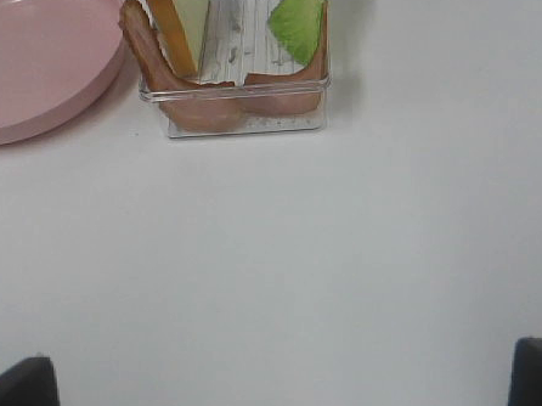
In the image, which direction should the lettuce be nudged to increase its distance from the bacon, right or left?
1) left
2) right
2) right
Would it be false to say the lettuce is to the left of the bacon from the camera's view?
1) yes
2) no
1) yes
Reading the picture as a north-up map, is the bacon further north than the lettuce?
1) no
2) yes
1) no
